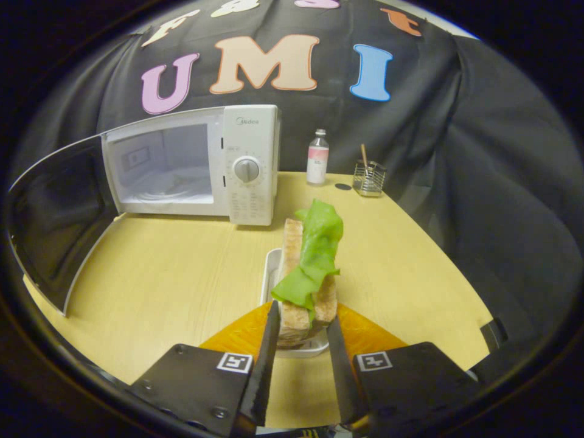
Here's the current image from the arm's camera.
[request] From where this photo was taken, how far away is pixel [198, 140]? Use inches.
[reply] The z-distance from the camera to pixel [198, 140] is 12.8 in.
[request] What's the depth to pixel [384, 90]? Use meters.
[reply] Along the camera's viewing axis, pixel [384, 90] is 0.526 m out.
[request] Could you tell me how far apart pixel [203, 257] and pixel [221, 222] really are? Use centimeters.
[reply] The segment joining pixel [203, 257] and pixel [221, 222] has a length of 11.6 cm.
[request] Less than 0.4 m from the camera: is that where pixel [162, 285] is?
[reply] Yes.
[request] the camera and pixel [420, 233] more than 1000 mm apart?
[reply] No.
